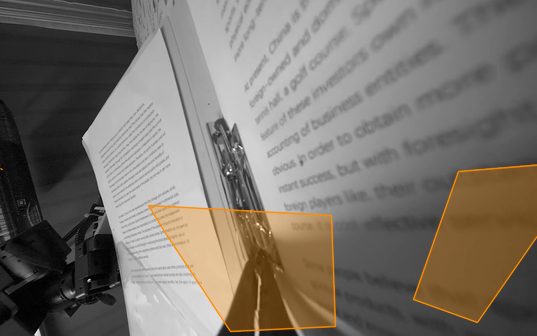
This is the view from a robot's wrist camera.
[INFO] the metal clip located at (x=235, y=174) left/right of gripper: Left.
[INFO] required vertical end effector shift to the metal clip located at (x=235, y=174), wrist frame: 3.5 cm up.
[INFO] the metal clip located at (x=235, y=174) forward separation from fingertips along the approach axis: 3.2 cm.
